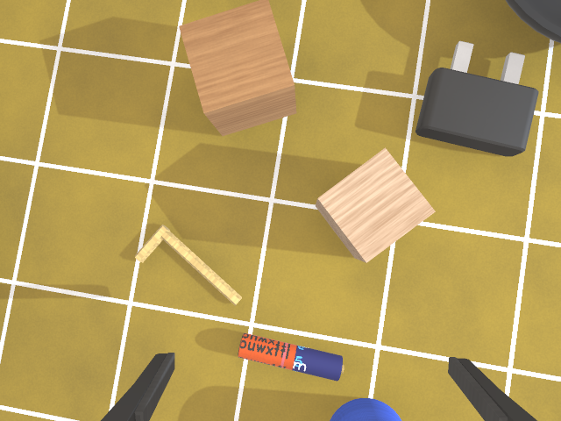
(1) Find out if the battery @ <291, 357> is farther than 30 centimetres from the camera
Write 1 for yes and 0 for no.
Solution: 0
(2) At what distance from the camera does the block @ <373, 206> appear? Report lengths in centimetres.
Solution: 15.1
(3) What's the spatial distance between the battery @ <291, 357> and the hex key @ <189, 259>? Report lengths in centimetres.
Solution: 6.1
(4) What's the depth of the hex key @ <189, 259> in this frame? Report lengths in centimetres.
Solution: 18.7
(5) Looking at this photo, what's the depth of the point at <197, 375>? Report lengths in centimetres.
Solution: 18.8
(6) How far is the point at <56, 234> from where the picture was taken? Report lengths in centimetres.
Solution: 19.6
